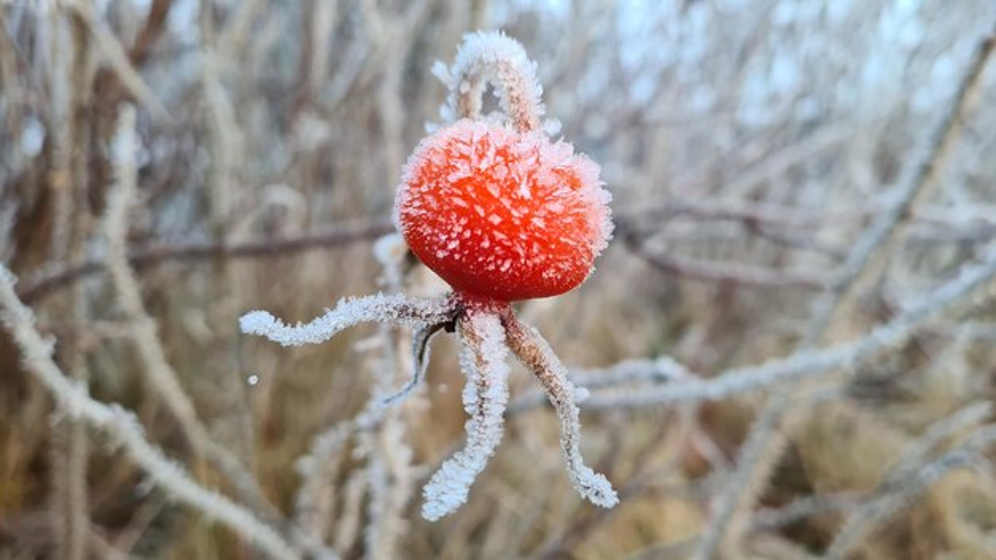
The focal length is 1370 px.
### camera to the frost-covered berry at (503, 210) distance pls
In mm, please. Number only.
132

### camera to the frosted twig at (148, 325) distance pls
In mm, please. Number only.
237

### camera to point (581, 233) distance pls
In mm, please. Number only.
134

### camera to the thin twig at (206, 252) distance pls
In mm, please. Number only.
291

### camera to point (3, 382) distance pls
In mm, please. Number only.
375

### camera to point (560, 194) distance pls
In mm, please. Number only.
134

